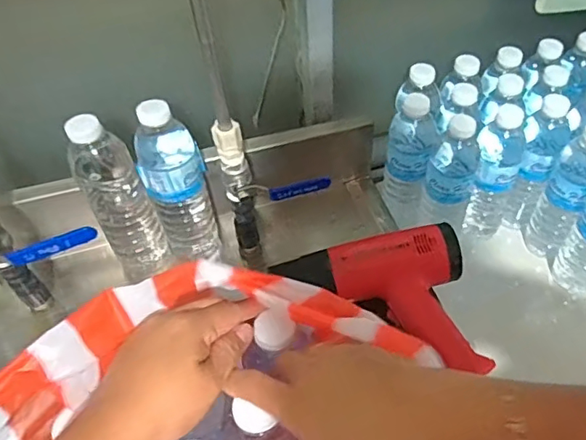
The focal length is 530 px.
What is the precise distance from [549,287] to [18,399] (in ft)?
1.978

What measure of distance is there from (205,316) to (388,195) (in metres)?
0.422

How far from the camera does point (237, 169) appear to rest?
57.9 centimetres

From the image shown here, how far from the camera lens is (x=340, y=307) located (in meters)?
0.381

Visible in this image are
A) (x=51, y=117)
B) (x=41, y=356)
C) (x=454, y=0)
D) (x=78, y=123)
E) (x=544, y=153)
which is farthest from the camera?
(x=454, y=0)

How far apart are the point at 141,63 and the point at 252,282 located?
20.26 inches

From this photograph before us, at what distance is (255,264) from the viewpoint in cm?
69.6

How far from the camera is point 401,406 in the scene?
11.35 inches

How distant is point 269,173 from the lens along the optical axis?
2.375 ft

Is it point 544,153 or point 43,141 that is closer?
point 544,153

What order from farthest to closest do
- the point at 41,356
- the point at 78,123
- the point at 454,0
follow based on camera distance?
the point at 454,0 > the point at 78,123 > the point at 41,356

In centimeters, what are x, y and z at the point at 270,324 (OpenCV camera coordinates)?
(-1.5, 7.6, 38.4)

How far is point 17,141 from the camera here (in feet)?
2.308

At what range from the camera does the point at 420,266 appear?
58.5cm

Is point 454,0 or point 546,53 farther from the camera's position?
point 454,0

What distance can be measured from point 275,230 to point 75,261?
0.817ft

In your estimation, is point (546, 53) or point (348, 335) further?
point (546, 53)

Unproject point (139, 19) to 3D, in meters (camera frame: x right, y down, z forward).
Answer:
(-0.209, -0.278, 0.796)

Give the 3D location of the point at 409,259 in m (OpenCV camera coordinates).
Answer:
(0.131, 0.045, 0.587)

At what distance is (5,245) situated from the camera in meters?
0.572

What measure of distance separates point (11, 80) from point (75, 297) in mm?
264

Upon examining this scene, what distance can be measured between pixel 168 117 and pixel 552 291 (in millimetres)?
516

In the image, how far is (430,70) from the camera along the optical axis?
2.167ft
